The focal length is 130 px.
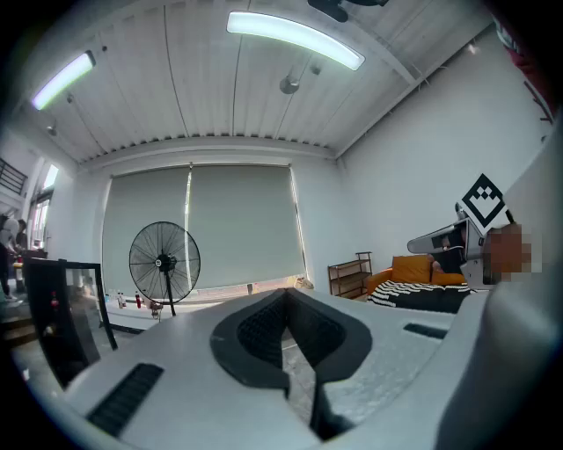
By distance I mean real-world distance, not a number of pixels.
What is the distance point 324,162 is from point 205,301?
3131mm

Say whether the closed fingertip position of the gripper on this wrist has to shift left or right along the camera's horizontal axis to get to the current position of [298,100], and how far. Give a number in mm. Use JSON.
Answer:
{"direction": "right", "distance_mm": 208}

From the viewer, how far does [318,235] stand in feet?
6.670

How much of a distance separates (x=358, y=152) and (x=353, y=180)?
20.94 inches

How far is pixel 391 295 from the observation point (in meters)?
1.071

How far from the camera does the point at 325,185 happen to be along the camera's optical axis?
7.553ft

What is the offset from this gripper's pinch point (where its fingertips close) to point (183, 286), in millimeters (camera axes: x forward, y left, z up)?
(979, 1001, -575)

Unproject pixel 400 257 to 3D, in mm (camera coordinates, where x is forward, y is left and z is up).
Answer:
(1427, -1600, -452)

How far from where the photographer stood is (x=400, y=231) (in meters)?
1.513

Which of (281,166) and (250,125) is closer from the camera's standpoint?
(250,125)

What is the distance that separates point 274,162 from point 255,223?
115.6cm

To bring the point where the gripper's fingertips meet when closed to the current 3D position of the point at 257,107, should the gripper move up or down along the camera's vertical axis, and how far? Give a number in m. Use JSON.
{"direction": "up", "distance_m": 1.603}

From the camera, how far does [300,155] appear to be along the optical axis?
2.278 meters

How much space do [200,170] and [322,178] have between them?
209.7cm

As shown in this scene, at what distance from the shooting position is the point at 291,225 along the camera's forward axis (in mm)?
2145

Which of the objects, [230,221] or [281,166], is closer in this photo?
[230,221]

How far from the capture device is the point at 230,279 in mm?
1696

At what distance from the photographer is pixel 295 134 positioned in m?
2.020

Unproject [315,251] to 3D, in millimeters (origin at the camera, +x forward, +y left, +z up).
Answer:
(1961, -501, -426)

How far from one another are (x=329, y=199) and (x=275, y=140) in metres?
1.399

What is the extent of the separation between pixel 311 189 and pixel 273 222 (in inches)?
34.09

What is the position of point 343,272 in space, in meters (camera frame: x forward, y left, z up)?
(2.028, -1.015, -0.803)

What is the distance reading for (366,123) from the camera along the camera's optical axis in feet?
5.391

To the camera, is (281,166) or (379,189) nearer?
(379,189)

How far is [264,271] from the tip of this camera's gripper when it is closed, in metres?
1.882
